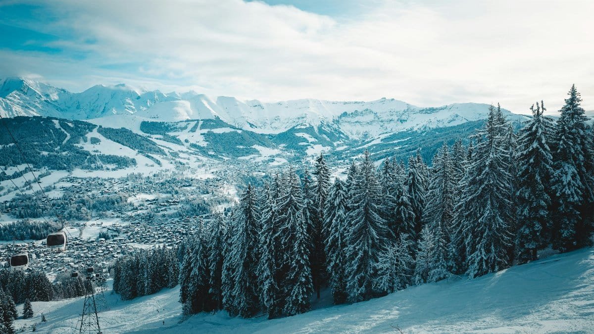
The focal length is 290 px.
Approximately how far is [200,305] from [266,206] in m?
24.1

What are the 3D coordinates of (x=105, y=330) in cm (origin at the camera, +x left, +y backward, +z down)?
(3362, -5069, 2872)

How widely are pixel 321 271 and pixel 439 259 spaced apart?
1717 cm

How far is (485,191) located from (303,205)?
59.9 ft

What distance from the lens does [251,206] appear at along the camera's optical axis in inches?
1442

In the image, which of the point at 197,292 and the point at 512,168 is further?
the point at 197,292

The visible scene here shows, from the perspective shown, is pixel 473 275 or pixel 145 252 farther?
pixel 145 252

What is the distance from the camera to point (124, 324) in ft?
174

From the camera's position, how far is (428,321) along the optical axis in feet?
62.1

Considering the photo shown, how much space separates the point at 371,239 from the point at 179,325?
1282 inches

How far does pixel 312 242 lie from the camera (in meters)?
35.9

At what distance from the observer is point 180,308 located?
5791 cm

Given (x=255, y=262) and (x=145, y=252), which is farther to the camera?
(x=145, y=252)

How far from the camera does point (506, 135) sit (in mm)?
30500

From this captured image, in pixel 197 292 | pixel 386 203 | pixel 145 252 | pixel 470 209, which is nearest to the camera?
pixel 470 209

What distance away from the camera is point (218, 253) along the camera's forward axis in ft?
139

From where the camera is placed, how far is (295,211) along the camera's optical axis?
109 ft

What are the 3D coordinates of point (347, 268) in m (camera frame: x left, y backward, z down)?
(-5.51, -31.42, 11.02)

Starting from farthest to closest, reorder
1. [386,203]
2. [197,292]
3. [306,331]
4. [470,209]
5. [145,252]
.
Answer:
[145,252]
[197,292]
[386,203]
[470,209]
[306,331]

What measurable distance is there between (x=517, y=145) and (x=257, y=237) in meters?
30.7

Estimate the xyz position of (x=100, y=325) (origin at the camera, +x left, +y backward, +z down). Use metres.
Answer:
(37.44, -55.03, 30.14)

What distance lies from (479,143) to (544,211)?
25.3 feet

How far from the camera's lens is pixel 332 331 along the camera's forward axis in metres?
21.6
